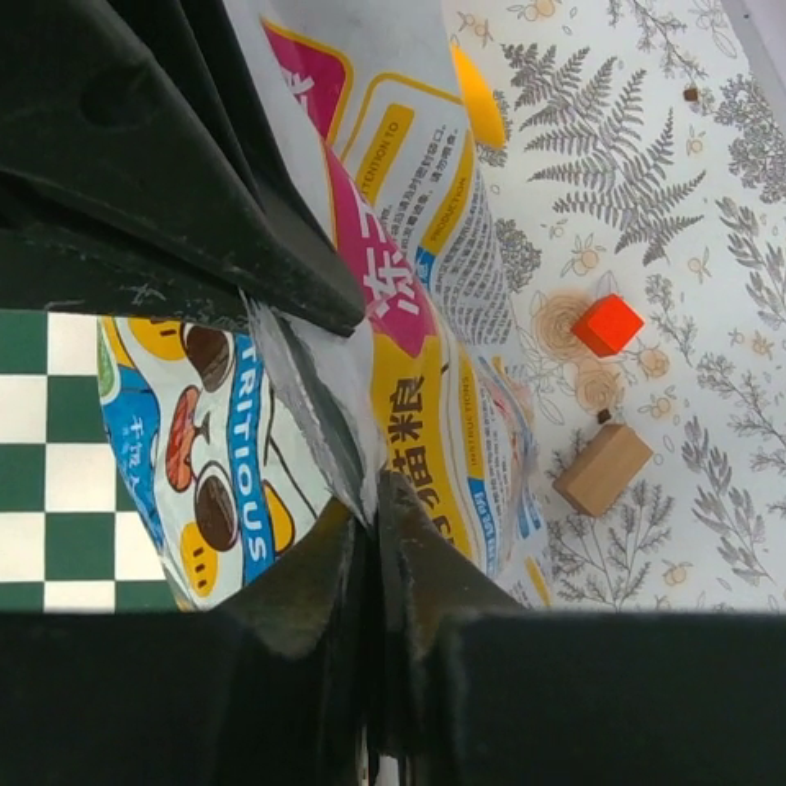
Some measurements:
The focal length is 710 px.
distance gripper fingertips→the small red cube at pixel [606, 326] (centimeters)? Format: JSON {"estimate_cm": 28.3}
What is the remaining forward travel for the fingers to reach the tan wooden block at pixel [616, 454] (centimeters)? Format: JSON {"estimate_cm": 14.8}
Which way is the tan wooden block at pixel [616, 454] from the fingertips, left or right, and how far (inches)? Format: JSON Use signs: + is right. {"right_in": 5.2}
